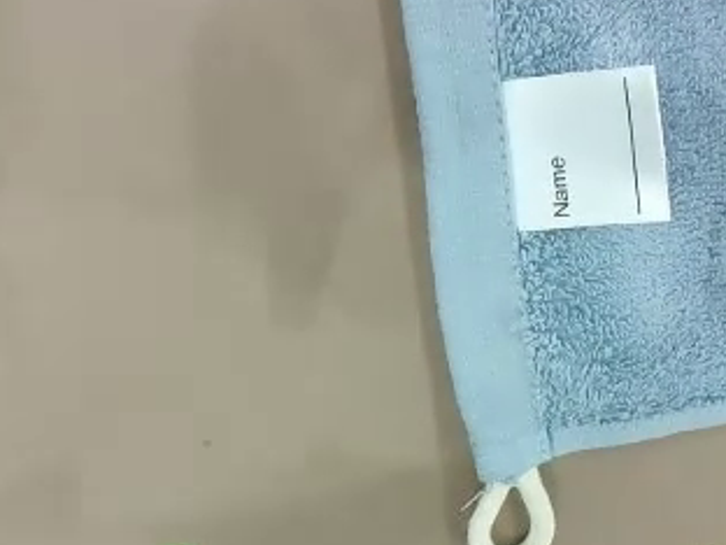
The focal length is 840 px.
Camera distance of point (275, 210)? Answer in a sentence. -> Seen from the camera, point (275, 210) lies at a depth of 177 millimeters.
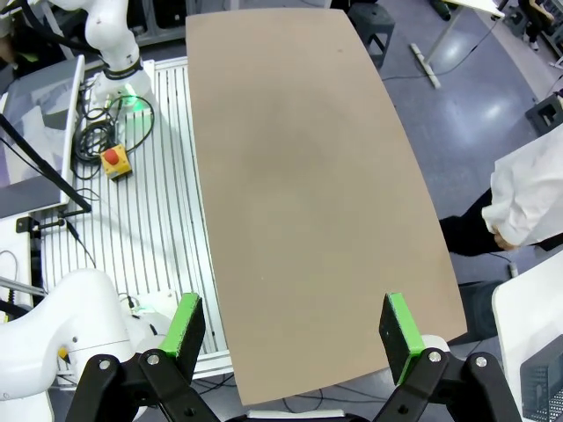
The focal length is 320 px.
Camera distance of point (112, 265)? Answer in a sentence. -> Seen from the camera, point (112, 265) lies at a depth of 788 millimeters.
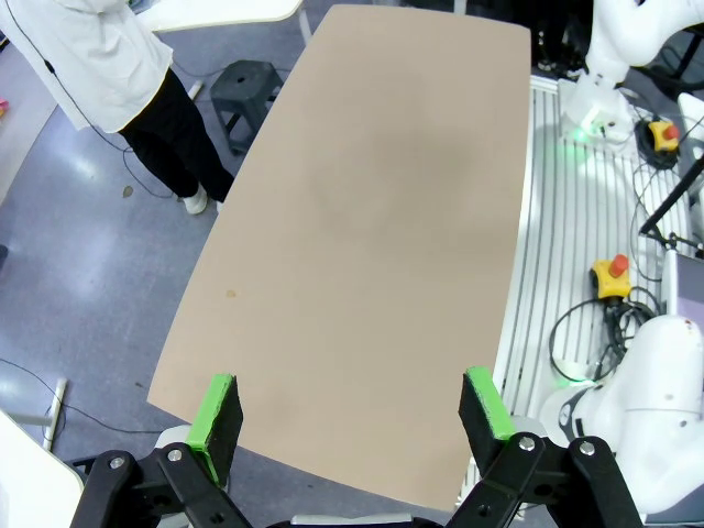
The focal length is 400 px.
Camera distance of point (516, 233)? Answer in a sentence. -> Seen from the camera, point (516, 233) lies at a depth of 707 millimeters.
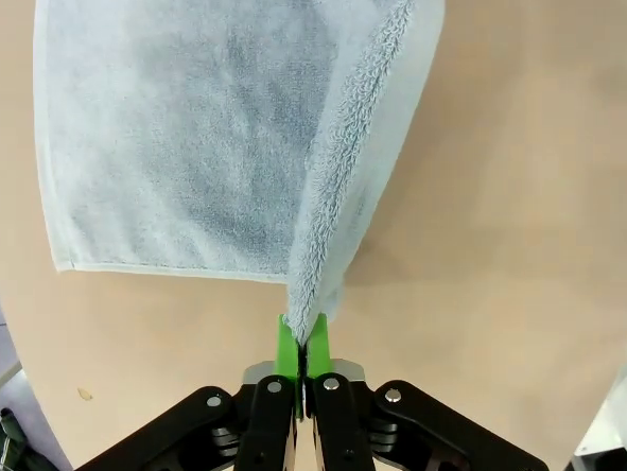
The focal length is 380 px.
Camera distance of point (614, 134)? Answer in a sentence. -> Seen from the camera, point (614, 134) lies at a depth of 184 millimeters.
